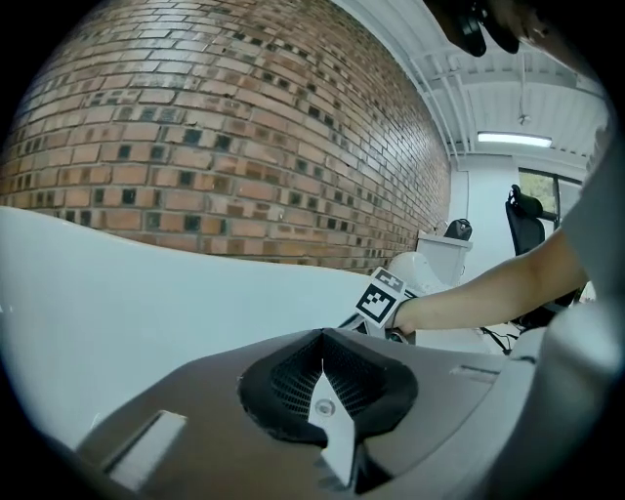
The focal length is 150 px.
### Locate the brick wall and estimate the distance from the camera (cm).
196,147, 27.9 centimetres

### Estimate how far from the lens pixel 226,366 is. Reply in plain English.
The distance from the camera to pixel 226,366 is 5.4 centimetres.

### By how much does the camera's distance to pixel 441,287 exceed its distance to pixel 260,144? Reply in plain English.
Pixel 441,287 is farther from the camera than pixel 260,144 by 34.7 centimetres.

